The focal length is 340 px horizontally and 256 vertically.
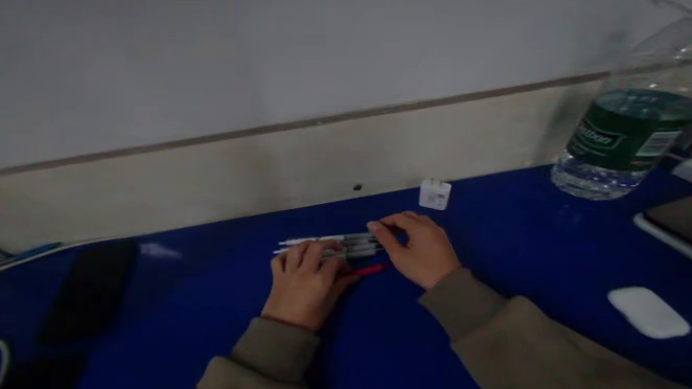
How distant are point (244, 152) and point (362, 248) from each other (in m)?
0.23

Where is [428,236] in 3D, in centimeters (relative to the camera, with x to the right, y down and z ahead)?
(8.9, 5.9, 38.1)

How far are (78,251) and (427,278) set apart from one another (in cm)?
52.8

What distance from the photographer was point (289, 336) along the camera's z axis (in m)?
0.34

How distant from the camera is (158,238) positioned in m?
0.54

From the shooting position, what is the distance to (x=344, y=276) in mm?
417

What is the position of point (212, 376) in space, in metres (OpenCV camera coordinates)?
(-0.116, 0.208, 0.308)

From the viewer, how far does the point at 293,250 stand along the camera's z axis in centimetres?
40.2

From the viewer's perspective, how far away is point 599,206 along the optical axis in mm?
552

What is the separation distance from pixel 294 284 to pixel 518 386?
0.721 feet

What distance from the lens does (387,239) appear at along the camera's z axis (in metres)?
0.40

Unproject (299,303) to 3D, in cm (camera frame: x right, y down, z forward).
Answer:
(-4.8, 14.5, 35.5)

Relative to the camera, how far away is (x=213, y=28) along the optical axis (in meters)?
0.35

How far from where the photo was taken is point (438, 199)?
1.642ft

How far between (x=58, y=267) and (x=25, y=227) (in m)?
0.09

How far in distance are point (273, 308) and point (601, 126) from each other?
1.637 feet

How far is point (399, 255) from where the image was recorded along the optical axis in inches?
15.17
